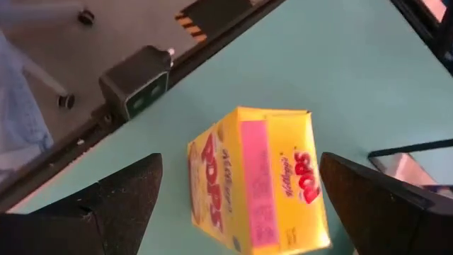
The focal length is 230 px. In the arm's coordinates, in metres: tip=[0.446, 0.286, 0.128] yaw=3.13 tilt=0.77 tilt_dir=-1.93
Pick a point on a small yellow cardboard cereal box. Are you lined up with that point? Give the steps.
Small yellow cardboard cereal box: pixel (258, 180)
Spot straight below the gripper: (249, 167)
Offset right in the image ≈ -0.003 m
Offset up in the image ≈ -0.008 m
Image right, in the arm's axes = (cos(yaw), sin(yaw)) = (cos(3.13), sin(3.13)) = (-1.000, 0.012)
Image up, in the arm's axes = (-sin(yaw), cos(yaw)) = (-0.012, -1.000)
Move = offset right · image right + offset up · image up = -0.003 · (-1.000, 0.012) + (-0.008) · (-0.012, -1.000) = (0.003, 0.008) m
Goal = tip + move = (0.446, 0.286) + (0.003, 0.008) = (0.449, 0.294) m
Distance to move = √(0.003² + 0.008²) = 0.009 m
Lined up (within 0.02 m)? 0.009 < 0.02, so yes
